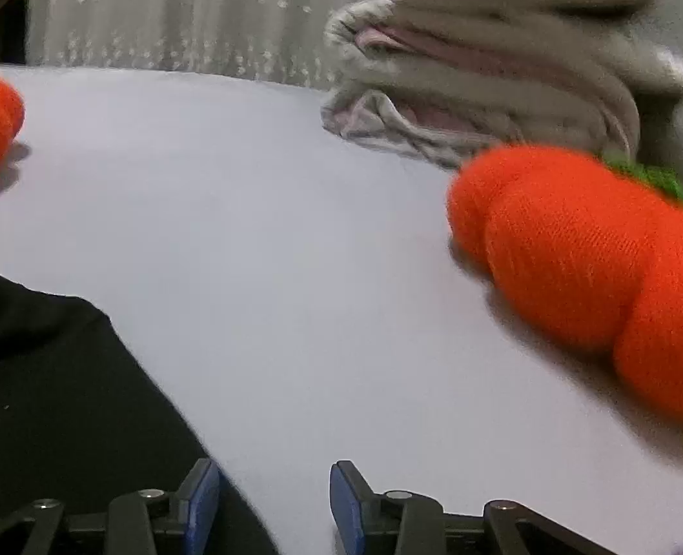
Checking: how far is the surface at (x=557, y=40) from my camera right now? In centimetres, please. It's about 62.9 cm away.
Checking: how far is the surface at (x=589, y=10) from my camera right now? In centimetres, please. It's about 58.6 cm away.
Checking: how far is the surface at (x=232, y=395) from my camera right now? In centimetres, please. It's about 21.9 cm away.
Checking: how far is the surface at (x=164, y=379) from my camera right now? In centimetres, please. It's about 21.8 cm away.
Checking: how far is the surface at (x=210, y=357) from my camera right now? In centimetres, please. It's about 24.0 cm away.
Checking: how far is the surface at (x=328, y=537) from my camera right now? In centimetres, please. It's about 16.4 cm away.
